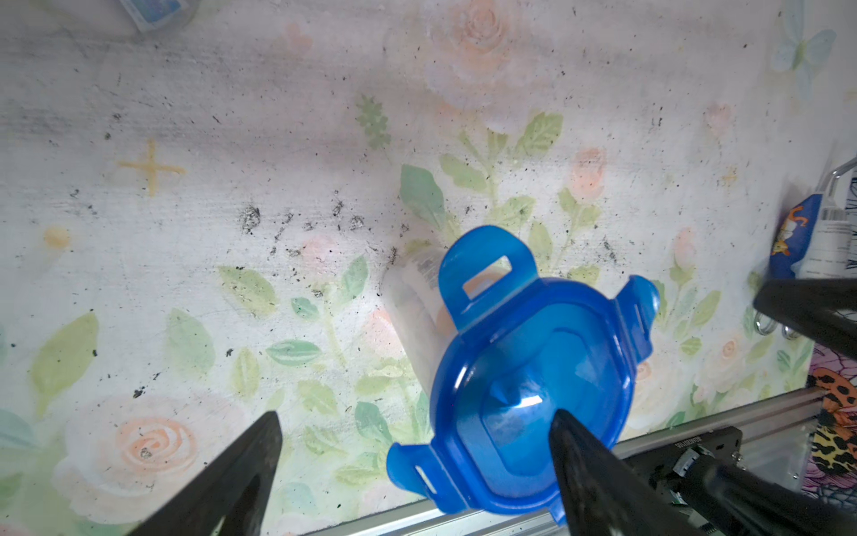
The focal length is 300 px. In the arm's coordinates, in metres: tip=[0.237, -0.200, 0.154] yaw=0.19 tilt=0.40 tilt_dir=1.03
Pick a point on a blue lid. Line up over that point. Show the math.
Blue lid: pixel (549, 347)
Where the gripper would land: (368, 296)
Error right in the image: about 0.054 m
Error up in the image: about 0.015 m, ignoring height (the point only appears below the landing spot because of the viewpoint)
Image right, in the arm's axes = (cos(yaw), sin(yaw)) = (cos(0.19), sin(0.19)) = (0.982, 0.189)
Image up, in the arm's axes = (-sin(yaw), cos(yaw)) = (-0.189, 0.982)
Move = error right * image right + error up * image up = 0.054 * (0.982, 0.189) + 0.015 * (-0.189, 0.982) = (0.050, 0.025) m
Goal = tip + move = (0.237, -0.200) + (0.050, 0.025) = (0.287, -0.175) m
Length of the move = sqrt(0.050^2 + 0.025^2) = 0.056 m
Already lined up (within 0.02 m)? 0.056 >= 0.02, so no
